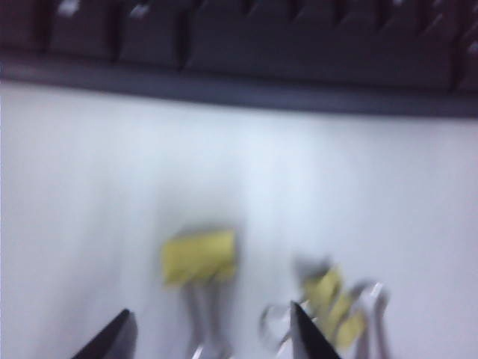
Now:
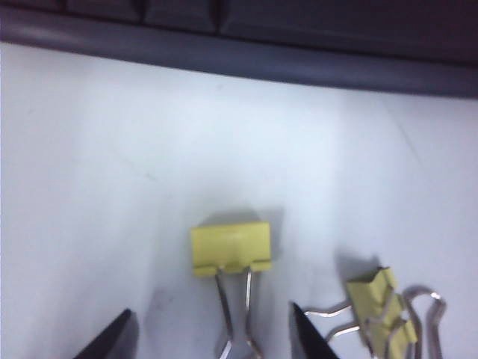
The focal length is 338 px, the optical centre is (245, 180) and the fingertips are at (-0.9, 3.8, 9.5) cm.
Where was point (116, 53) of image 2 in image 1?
[96, 86]
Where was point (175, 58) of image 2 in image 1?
[148, 89]
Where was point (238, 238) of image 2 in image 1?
[208, 246]
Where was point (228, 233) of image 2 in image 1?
[198, 242]
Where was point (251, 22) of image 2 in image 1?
[212, 58]
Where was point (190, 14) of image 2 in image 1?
[159, 52]
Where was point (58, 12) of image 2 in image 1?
[41, 51]
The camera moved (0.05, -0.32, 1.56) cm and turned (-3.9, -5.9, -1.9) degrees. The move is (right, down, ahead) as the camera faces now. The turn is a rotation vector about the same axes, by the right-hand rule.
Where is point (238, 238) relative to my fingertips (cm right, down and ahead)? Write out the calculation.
Match in image 1: (208, 246)
Lens distortion: small
Corrected for the turn = (208, 246) rotated by (3.9, 5.9, 1.9) degrees = (241, 221)
Disparity in y = 221 - 238 = -17 px
Pixels from centre = 221 - 180 = 41 px
Depth = (focal length × move down - pixels from centre × move ahead) / disparity = (338 × (-0.32) - 41 × 1.56) / (-17) = (-108.16 - 63.96) / (-17) = -172.12 / (-17) = 10.1 cm
Right of the camera = (x - centre x) × depth / focal length = (238 - 245) × 10.1 / 338 = -0.2 cm
Down from the camera = (y - centre y) × depth / focal length = (238 - 180) × 10.1 / 338 = 1.7 cm
Offset = (right, down, depth) - fingertips = (-0.2, 1.7, 10.1) - (-0.9, 3.8, 9.5) = (0.7, -2.1, 0.6) cm
Would closing now pinch that exact spot? no
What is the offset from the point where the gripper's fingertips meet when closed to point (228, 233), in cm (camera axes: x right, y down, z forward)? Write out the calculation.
Match in image 1: (198, 242)
Lens distortion: small
Corrected for the turn = (198, 242) rotated by (3.9, 5.9, 1.9) degrees = (232, 217)
Disparity in y = 217 - 233 = -16 px
Pixels from centre = 217 - 180 = 37 px
Depth = (focal length × move down - pixels from centre × move ahead) / disparity = (338 × (-0.32) - 37 × 1.56) / (-16) = (-108.16 - 57.72) / (-16) = -165.88 / (-16) = 10.4 cm
Right of the camera = (x - centre x) × depth / focal length = (228 - 245) × 10.4 / 338 = -0.5 cm
Down from the camera = (y - centre y) × depth / focal length = (233 - 180) × 10.4 / 338 = 1.6 cm
Offset = (right, down, depth) - fingertips = (-0.5, 1.6, 10.4) - (-0.9, 3.8, 9.5) = (0.4, -2.2, 0.9) cm
Would closing now pinch that exact spot? no
